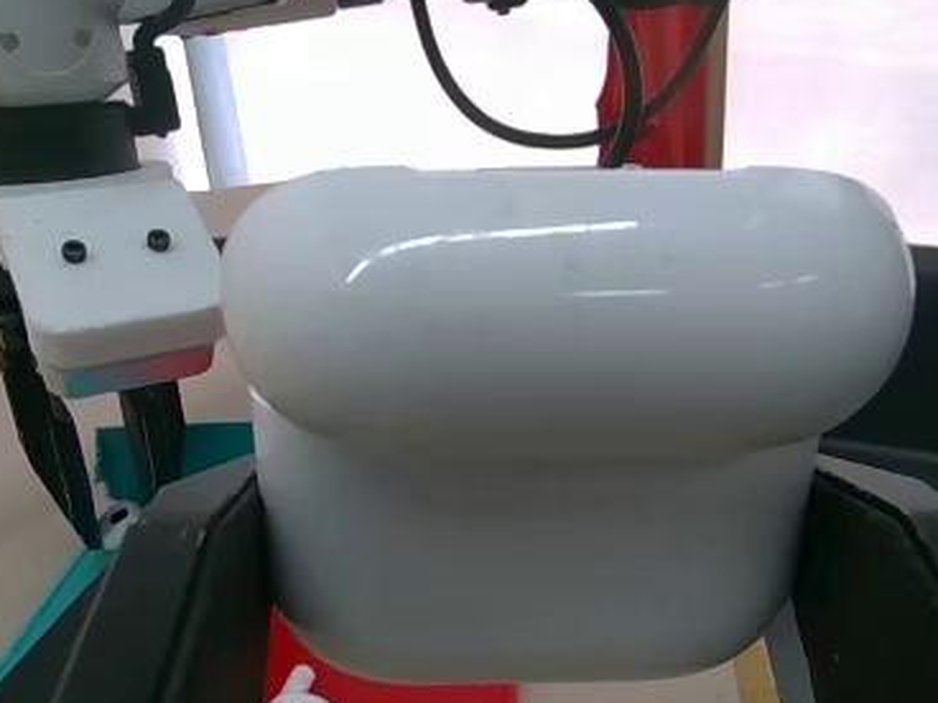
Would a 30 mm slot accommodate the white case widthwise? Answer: no
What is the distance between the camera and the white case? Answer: about 76 mm
